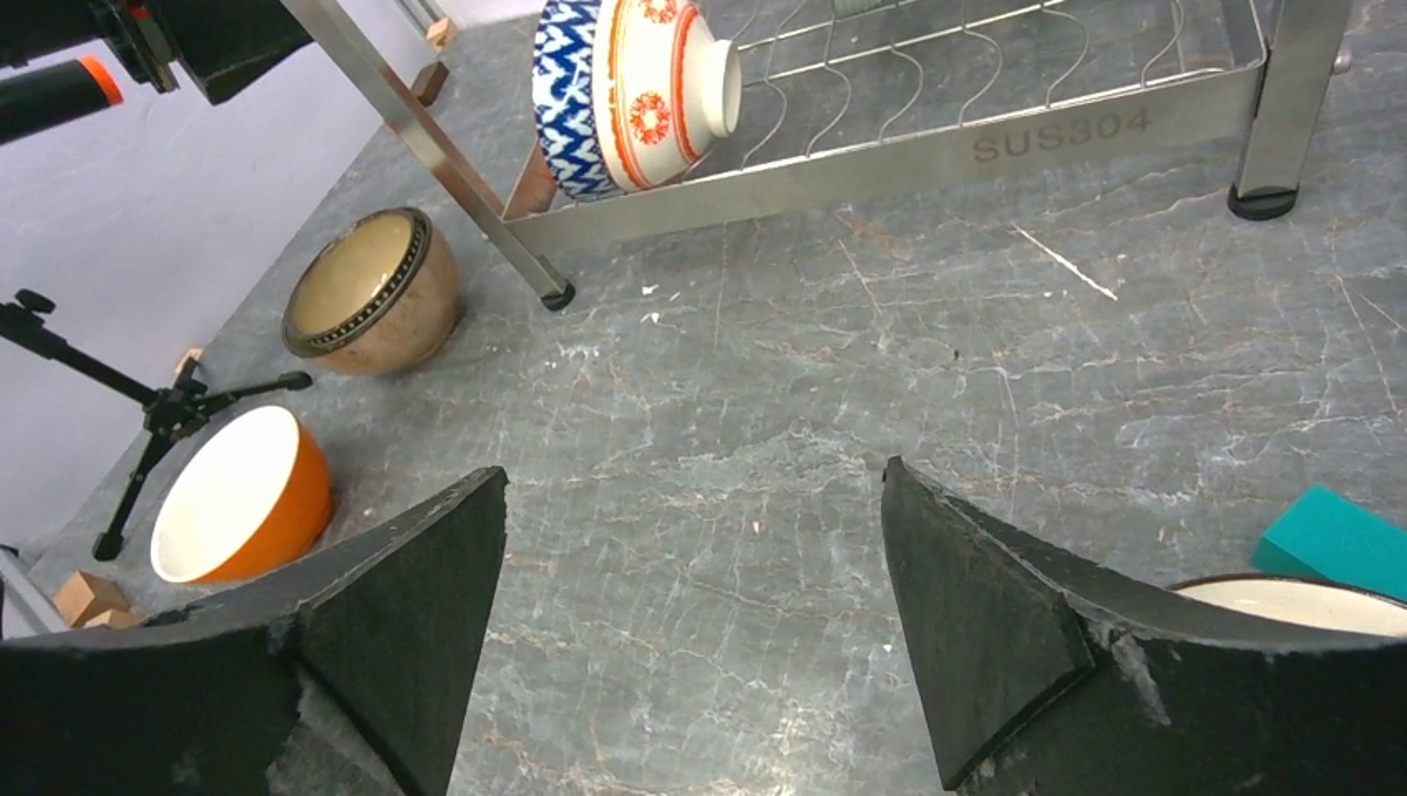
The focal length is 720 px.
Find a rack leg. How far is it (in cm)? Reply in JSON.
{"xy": [1291, 78], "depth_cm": 25.1}
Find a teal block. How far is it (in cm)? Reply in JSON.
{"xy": [1331, 539], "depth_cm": 21.2}
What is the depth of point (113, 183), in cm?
67.7
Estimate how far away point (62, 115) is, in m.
0.482
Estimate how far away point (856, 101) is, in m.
0.457
